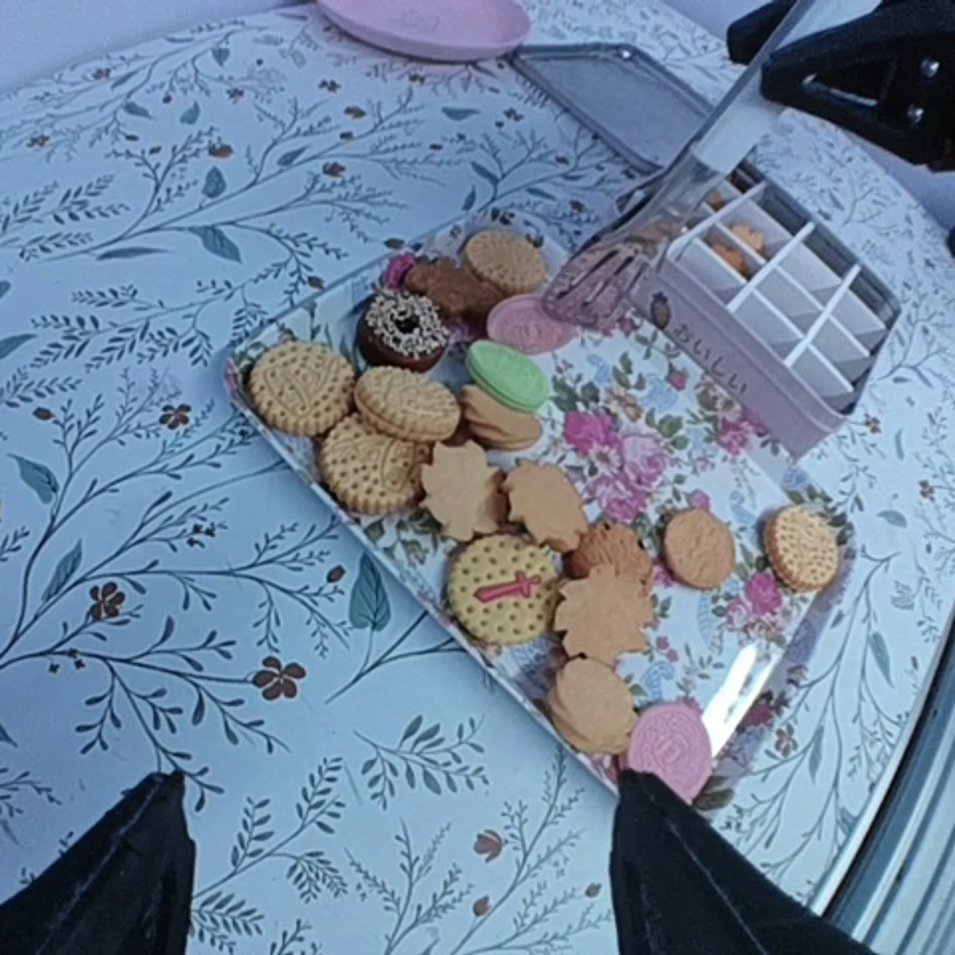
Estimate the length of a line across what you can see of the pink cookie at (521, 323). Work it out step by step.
Physical size ≈ 3.6 cm
Edge pixels: (499, 304), (550, 349)
Size in the image = √((550 − 499)² + (349 − 304)²) = 68 px
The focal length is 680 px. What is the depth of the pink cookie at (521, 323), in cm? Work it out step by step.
Depth = focal length × physical size ÷ size in the image = 680 × 3.6 ÷ 68 = 36.0 cm
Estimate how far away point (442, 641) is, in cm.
27.0
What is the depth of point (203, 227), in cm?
35.5
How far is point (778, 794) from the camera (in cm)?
25.9
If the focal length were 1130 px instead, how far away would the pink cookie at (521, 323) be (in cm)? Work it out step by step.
Depth = focal length × physical size ÷ size in the image = 1130 × 3.6 ÷ 68 = 59.8 cm
